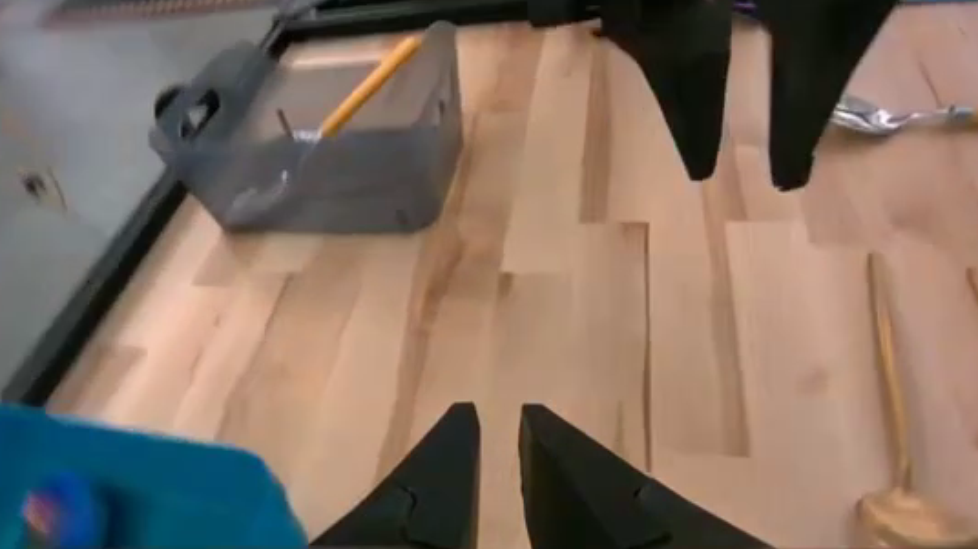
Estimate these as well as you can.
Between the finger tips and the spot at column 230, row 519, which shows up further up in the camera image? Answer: the finger tips
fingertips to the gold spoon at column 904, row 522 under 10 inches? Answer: yes
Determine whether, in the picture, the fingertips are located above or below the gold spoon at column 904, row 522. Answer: above
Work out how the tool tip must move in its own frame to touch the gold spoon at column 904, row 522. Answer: right: 6.4 inches, down: 3.6 inches, forward: 3.4 inches
